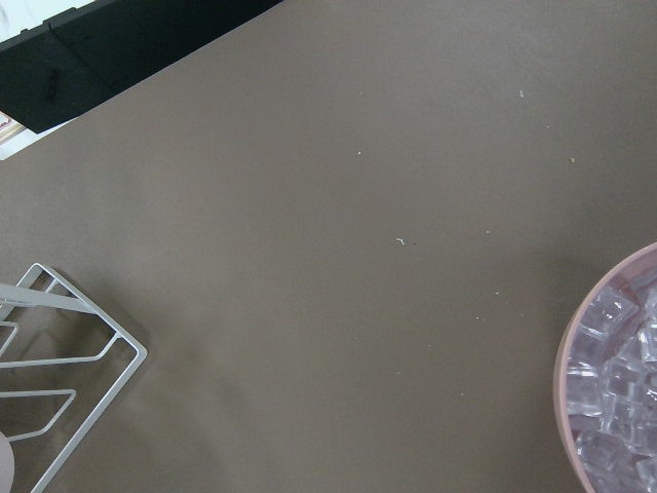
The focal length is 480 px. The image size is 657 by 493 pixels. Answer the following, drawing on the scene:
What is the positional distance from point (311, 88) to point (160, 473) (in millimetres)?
350

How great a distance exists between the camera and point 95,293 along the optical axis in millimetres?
419

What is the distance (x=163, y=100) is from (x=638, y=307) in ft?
1.394

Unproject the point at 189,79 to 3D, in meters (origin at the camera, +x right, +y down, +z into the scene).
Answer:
(-0.133, -0.162, 0.456)

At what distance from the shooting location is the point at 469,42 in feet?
1.402

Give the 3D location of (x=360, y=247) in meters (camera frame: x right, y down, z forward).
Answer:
(0.027, -0.002, 0.398)

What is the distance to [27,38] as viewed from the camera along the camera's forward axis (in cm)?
43.1

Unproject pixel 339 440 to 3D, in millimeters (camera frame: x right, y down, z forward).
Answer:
(8, 146, 366)

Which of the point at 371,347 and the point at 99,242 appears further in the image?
the point at 99,242

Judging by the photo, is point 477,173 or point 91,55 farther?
point 91,55

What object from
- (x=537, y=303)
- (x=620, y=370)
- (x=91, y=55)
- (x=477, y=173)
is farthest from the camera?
(x=91, y=55)

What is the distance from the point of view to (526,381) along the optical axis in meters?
0.358

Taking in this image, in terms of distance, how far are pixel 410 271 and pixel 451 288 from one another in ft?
0.114

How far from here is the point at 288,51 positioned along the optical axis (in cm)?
44.9

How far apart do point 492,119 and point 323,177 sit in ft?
0.499

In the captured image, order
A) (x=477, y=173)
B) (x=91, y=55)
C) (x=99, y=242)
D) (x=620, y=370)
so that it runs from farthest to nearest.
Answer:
(x=91, y=55), (x=99, y=242), (x=477, y=173), (x=620, y=370)

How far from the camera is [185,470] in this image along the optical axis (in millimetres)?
375

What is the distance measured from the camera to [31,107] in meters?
0.504

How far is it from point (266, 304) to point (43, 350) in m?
0.199

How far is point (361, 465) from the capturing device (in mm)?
359

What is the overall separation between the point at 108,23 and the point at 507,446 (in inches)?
19.70

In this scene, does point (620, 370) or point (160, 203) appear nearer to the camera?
point (620, 370)

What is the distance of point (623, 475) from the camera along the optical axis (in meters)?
0.286
